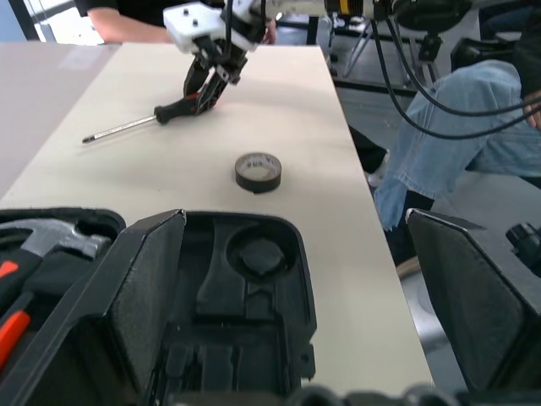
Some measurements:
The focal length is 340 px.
the surface at (510, 377) distance from lens (millimeters)	62
distance camera to the surface at (456, 235) (millimeters)	77
measured depth of the surface at (248, 36) (millimeters)	357
